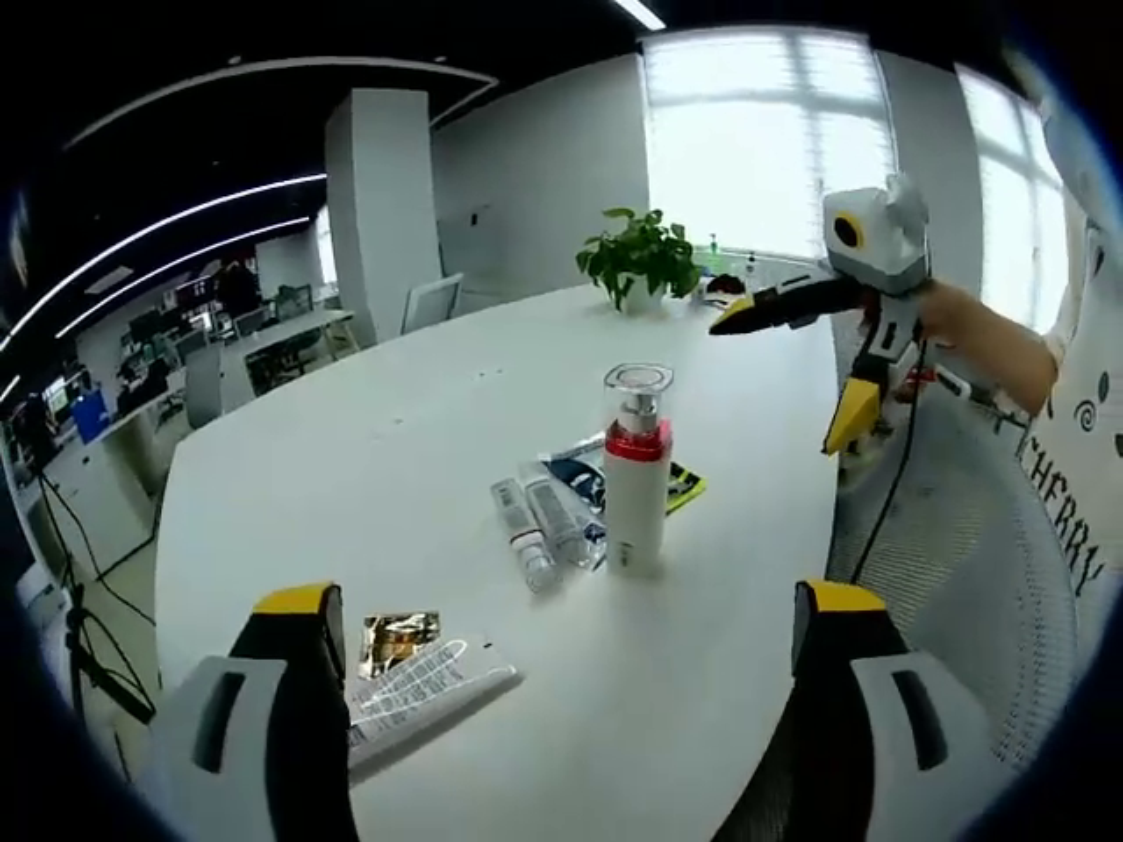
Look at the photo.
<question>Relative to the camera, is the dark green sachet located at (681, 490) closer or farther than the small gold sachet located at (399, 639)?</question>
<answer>Farther</answer>
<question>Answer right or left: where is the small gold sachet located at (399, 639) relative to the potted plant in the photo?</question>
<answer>Left</answer>
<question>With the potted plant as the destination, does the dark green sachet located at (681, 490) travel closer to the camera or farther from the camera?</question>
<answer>Farther</answer>
